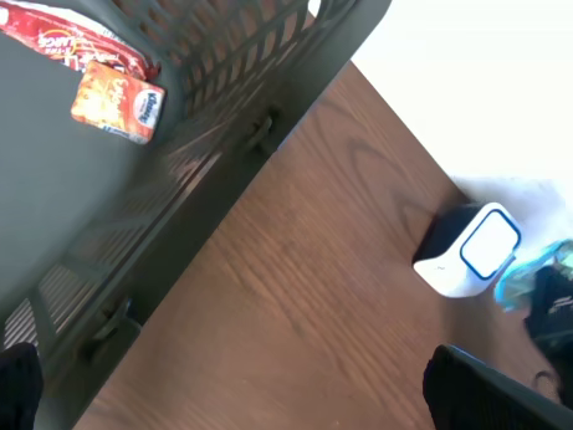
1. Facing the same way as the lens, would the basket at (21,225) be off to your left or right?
left
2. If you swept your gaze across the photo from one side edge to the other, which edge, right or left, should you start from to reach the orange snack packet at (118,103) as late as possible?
right
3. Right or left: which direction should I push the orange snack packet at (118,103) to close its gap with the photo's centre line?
right
